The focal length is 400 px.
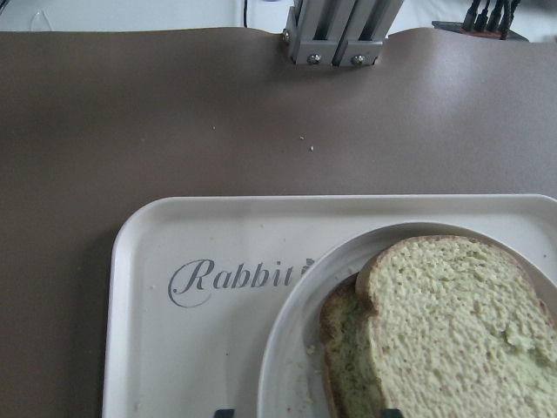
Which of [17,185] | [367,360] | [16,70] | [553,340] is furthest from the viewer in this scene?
[16,70]

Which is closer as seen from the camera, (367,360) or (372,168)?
(367,360)

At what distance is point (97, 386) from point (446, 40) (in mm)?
352

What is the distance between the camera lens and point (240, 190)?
0.26 m

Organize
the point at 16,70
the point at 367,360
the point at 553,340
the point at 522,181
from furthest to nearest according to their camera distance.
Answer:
the point at 522,181 → the point at 16,70 → the point at 553,340 → the point at 367,360

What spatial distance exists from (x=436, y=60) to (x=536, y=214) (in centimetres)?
14.1

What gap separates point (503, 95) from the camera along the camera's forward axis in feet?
1.06

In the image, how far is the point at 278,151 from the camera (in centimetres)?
27.6

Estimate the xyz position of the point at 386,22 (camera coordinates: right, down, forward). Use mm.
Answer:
(73, -127, 273)

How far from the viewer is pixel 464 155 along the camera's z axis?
29.8 centimetres

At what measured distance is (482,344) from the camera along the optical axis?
20.2 centimetres

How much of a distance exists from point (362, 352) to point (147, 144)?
0.594 feet

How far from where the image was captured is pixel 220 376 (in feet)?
0.73

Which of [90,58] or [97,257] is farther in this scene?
[90,58]

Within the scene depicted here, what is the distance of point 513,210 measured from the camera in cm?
28.4

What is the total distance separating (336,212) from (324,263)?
3.6 cm

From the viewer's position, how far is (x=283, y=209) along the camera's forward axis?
259mm

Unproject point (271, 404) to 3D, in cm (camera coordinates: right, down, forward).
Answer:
(-0.4, 10.6, 22.3)

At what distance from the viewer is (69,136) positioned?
0.26 m

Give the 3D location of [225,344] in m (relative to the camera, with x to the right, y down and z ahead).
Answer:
(-0.030, 0.075, 0.229)

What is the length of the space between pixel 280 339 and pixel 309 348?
0.02 meters

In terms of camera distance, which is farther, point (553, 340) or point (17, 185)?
point (17, 185)

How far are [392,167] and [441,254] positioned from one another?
0.281 feet
